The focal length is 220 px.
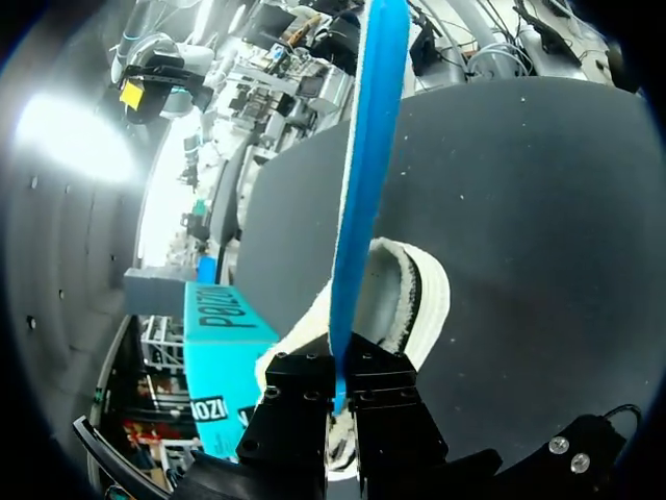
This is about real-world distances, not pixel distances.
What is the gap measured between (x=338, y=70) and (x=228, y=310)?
2.143m

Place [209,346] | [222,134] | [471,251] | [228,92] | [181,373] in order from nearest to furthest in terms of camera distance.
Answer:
1. [471,251]
2. [209,346]
3. [228,92]
4. [181,373]
5. [222,134]

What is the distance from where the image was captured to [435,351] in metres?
0.141

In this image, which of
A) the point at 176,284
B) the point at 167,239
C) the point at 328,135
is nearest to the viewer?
the point at 328,135

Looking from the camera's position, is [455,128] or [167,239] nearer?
[455,128]

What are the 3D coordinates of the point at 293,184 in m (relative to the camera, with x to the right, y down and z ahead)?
(-0.081, -0.129, 0.381)

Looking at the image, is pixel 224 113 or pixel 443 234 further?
pixel 224 113

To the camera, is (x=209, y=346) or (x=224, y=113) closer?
(x=209, y=346)

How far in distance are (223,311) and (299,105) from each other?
2181 mm

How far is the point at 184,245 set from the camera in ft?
14.291

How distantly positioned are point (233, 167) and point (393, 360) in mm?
1558

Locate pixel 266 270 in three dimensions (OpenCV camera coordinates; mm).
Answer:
(-141, 28, 418)

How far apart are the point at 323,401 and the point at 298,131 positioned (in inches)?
101.12

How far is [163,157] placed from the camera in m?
3.114

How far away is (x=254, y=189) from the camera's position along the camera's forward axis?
2.057ft

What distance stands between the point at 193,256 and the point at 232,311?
17.321 ft

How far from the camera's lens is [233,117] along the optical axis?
2868 mm

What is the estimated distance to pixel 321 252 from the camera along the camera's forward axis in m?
0.275

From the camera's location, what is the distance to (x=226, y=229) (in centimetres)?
112.5

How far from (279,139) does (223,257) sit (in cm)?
231.3

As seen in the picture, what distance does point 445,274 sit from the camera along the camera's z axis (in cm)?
14.7

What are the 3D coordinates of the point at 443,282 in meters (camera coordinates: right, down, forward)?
(0.074, 0.019, 0.142)

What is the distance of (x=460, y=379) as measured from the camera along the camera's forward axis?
120 mm
